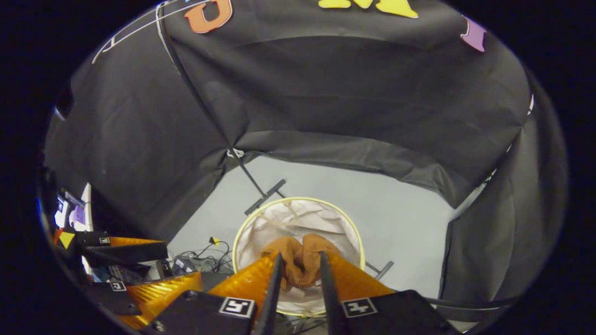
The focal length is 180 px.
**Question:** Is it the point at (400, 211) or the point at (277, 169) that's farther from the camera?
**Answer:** The point at (277, 169).

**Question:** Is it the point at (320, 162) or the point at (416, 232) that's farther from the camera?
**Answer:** The point at (320, 162).

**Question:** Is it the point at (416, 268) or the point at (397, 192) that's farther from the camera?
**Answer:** The point at (397, 192).

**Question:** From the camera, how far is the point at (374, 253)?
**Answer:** 790 millimeters.

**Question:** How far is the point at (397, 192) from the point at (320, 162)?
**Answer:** 543 millimeters.

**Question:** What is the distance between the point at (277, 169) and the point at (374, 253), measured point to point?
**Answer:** 865 millimeters.

